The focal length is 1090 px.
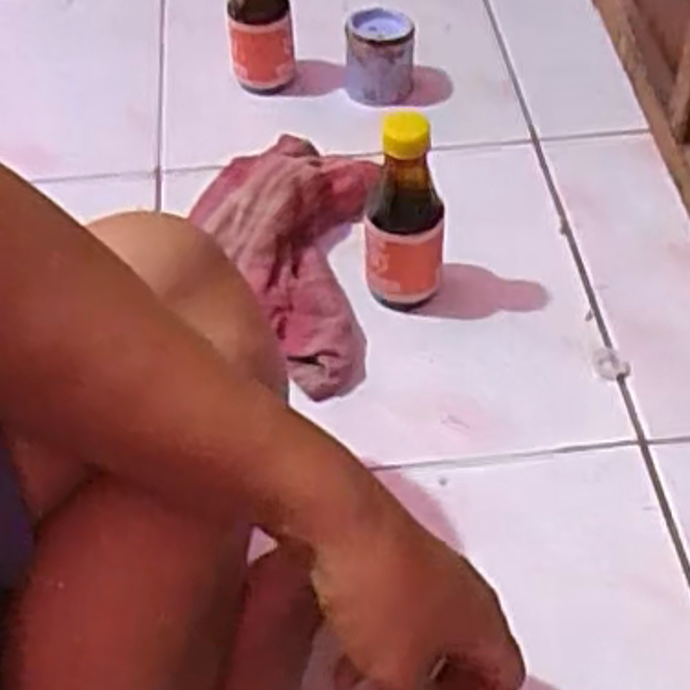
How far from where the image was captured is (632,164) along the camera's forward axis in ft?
2.893

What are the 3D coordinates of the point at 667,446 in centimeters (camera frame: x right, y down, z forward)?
(20.1, 6.3, 68.2)

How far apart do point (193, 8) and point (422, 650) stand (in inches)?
33.38

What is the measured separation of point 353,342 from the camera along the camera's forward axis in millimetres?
734

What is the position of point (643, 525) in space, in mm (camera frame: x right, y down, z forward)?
(175, 106, 643)

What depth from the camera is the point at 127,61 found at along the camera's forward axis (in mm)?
1134

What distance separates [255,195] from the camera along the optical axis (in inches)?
30.89

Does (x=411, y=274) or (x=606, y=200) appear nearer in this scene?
(x=411, y=274)

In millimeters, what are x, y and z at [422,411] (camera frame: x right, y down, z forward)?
(50, 43, 703)

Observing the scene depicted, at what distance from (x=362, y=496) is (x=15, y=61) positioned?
88.2cm

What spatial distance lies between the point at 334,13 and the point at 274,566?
79.3 cm

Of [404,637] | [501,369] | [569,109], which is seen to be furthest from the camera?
[569,109]

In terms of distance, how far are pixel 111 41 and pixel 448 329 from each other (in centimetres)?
58.1

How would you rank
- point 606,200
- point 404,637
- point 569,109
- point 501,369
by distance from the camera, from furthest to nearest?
1. point 569,109
2. point 606,200
3. point 501,369
4. point 404,637

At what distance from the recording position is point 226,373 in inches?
16.51

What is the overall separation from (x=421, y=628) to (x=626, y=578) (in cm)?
21.1

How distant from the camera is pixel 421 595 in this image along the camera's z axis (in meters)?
0.444

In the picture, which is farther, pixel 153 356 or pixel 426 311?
pixel 426 311

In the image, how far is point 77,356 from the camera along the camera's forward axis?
39.4 centimetres

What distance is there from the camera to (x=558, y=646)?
585 mm

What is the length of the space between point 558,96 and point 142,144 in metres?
0.439

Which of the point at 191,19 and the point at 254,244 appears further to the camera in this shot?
the point at 191,19

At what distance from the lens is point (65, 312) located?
393mm
